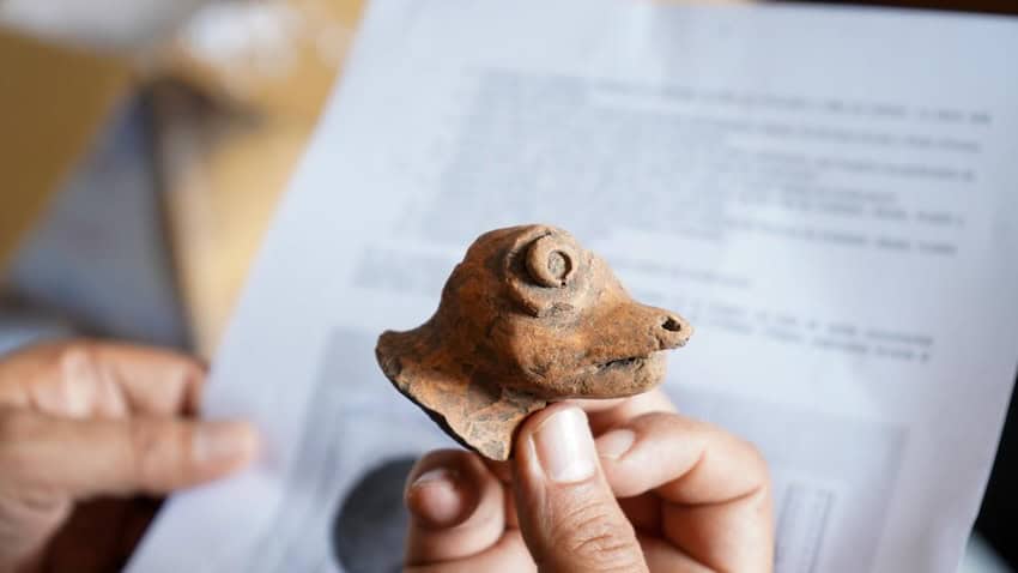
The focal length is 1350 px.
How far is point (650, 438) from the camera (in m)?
0.294
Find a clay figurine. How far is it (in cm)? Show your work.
Pixel: (526, 338)
Edges: (385, 372), (677, 314)
Span in pixels = √((677 − 385)² + (372 − 314)²) = 298 px
True span ≈ 5.7 cm
Depth = focal length × true span ÷ span in pixels = 1350 × 5.7 ÷ 298 = 25.8 cm
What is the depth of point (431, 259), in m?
0.356
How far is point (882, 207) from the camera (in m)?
0.332
